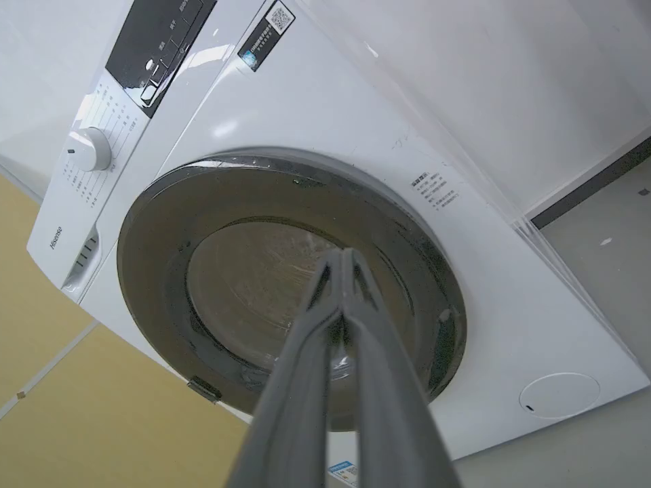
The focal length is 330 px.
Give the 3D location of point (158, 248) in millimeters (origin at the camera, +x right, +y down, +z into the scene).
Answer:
(-224, 6, 454)

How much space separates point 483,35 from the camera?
0.681 metres

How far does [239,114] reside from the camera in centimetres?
37.0

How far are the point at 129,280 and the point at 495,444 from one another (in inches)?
26.56

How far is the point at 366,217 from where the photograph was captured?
351mm

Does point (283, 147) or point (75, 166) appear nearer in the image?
point (283, 147)

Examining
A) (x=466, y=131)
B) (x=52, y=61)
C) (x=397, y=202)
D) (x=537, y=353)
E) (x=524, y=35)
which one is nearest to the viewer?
(x=397, y=202)

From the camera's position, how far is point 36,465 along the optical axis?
83.7cm

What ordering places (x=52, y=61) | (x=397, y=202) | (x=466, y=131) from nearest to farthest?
1. (x=397, y=202)
2. (x=466, y=131)
3. (x=52, y=61)

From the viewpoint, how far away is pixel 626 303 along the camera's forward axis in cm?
57.6

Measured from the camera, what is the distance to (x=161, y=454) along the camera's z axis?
3.342 feet

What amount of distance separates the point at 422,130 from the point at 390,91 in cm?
5.2

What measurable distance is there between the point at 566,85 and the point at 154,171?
83.3 cm

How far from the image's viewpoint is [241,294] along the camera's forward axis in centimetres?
55.6

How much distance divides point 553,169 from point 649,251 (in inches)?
11.17

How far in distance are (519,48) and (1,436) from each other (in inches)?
60.72

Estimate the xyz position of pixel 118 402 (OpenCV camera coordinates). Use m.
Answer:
(-0.635, 0.487, 1.030)

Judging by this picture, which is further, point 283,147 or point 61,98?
point 61,98

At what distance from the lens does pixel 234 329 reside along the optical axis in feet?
1.897

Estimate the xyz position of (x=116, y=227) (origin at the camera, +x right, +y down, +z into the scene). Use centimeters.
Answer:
(-30.6, -2.5, 49.5)

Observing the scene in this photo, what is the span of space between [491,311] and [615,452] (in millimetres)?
296

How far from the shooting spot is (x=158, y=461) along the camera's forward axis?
1.003 metres

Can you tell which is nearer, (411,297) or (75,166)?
(411,297)
